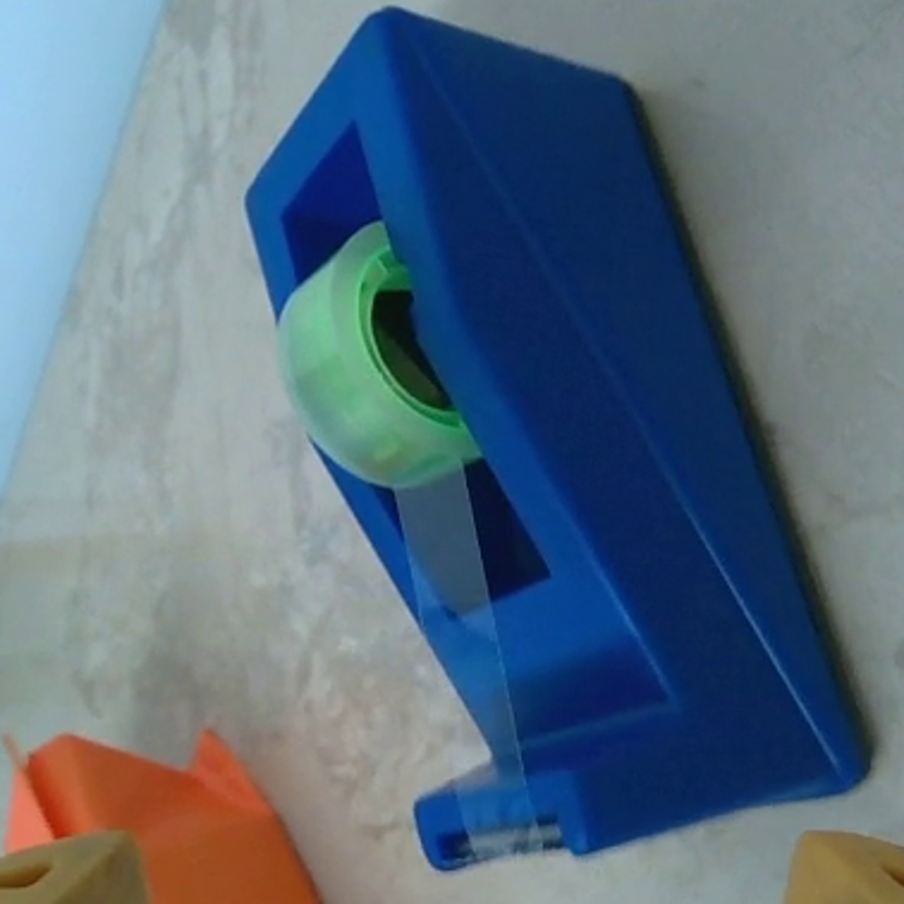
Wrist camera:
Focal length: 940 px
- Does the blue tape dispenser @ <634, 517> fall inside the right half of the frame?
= yes
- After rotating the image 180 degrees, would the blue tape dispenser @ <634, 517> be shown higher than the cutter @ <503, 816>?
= no
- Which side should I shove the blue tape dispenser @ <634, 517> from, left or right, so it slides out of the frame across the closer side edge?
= left
